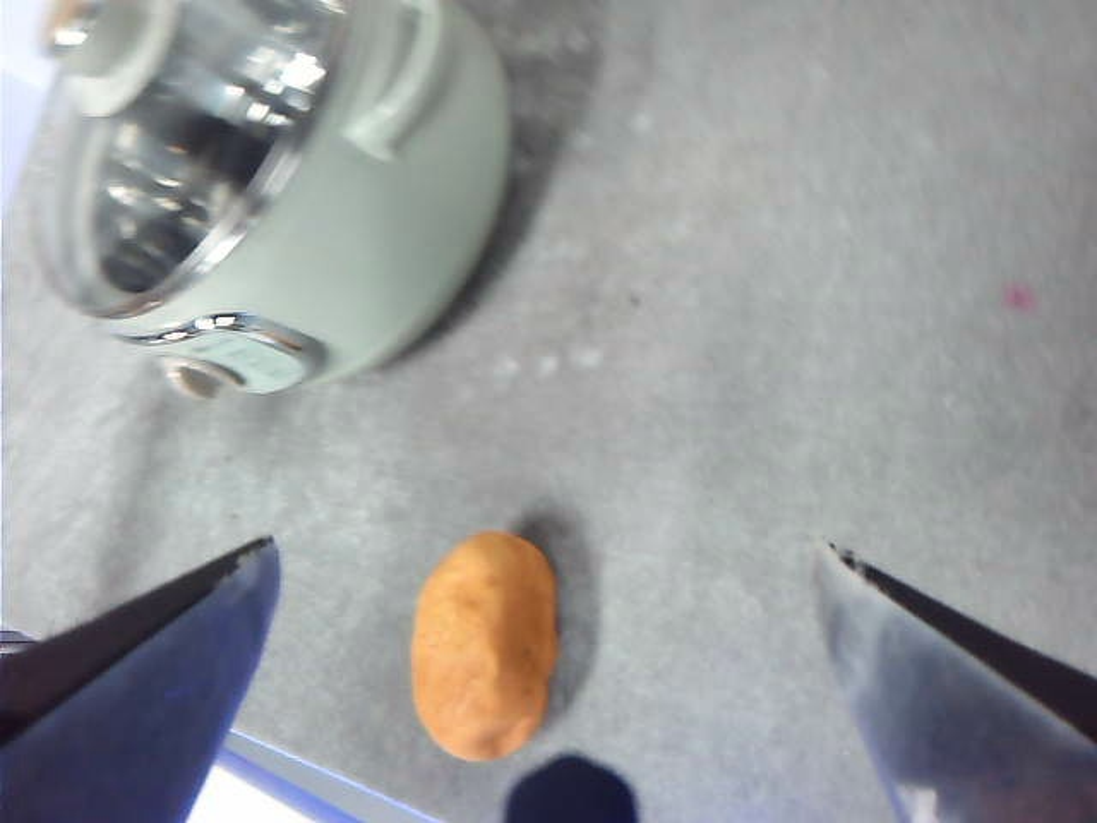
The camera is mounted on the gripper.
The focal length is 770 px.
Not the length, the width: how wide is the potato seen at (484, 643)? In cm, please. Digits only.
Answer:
6.5
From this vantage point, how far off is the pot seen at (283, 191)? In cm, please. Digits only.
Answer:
32.7
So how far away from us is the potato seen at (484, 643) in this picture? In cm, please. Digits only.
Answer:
31.5
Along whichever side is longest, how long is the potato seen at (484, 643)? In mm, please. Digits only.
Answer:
93
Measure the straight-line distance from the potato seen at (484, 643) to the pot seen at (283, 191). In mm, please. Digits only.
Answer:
206
